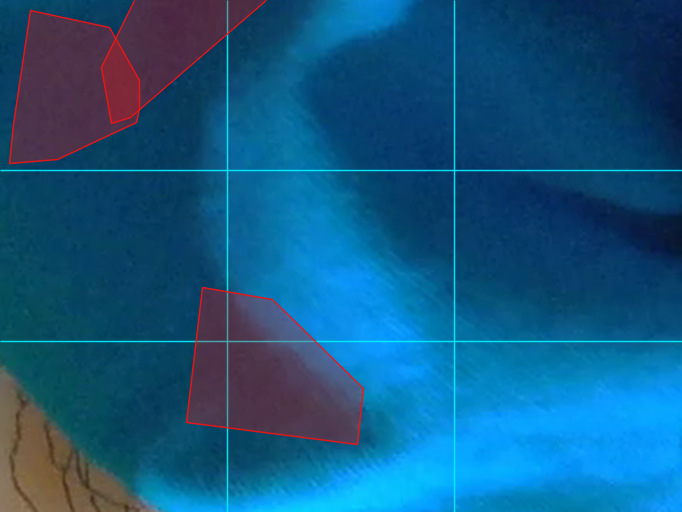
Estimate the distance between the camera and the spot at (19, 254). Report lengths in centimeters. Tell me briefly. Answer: I'd estimate 8.6 cm.
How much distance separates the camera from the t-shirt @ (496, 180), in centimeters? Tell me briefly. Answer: Roughly 9.3 cm from the viewpoint.
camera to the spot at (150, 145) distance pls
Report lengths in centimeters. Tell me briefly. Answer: About 8.8 cm.
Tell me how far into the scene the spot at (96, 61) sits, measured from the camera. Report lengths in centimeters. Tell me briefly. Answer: Roughly 8.5 cm.
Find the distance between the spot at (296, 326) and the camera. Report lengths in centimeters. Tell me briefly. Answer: Around 9.0 cm.
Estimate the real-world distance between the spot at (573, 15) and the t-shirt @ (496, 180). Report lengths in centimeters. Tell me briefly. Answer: Looks like 2.0 cm.
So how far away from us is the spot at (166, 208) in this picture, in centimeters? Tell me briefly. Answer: 8.9 cm, roughly.
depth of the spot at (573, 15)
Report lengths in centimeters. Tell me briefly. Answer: Maybe 9.6 cm.
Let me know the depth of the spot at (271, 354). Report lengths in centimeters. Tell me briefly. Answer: Estimated at 9.0 cm.
